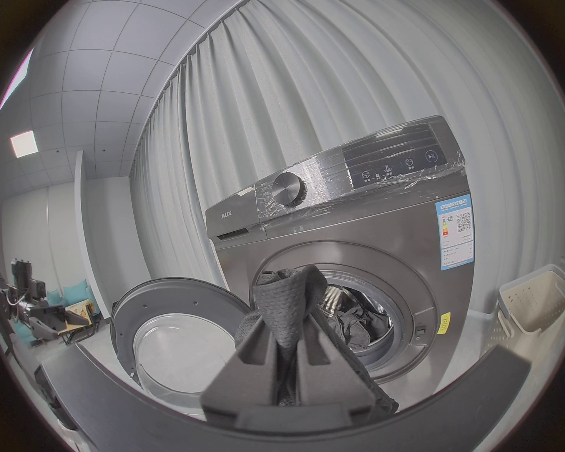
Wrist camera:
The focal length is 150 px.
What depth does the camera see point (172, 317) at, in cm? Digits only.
28.8

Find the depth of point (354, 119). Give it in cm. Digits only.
58.4

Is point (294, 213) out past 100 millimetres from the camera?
yes

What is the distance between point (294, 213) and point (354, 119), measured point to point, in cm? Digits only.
64.1

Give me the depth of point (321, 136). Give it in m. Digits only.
0.719

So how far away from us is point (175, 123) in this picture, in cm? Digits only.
116.9

